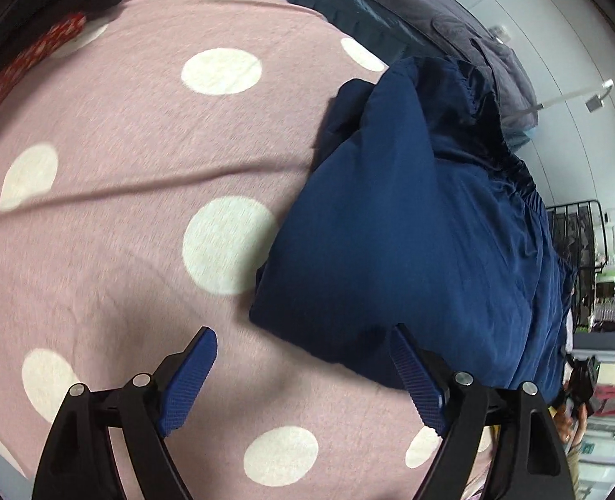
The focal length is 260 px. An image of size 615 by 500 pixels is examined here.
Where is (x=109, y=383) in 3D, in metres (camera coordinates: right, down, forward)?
(-0.145, 0.096, 0.126)

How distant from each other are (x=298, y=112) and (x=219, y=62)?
0.313 feet

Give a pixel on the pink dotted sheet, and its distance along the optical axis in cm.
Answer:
(117, 185), 14.6 cm

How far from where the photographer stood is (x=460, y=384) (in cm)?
6.3

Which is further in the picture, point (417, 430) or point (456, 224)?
point (417, 430)

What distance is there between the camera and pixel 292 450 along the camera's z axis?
17.8cm

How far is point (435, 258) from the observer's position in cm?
14.3

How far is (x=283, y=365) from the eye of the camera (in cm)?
18.3

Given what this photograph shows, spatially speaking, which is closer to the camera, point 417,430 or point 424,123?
point 424,123

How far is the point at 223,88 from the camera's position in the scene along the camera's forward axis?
18.5 centimetres

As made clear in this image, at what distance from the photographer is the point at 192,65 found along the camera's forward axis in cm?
17.5

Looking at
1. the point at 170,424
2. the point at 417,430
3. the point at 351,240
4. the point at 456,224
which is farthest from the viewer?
the point at 417,430

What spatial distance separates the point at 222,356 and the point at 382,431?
0.20 metres

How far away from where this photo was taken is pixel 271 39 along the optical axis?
21.0cm

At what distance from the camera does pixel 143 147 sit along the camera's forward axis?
15.6cm

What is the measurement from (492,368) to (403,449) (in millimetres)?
172

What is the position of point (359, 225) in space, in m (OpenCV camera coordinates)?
(0.027, -0.013, 0.132)

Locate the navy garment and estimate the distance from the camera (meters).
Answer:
(409, 248), 0.136 meters

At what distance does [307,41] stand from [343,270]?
0.911 feet
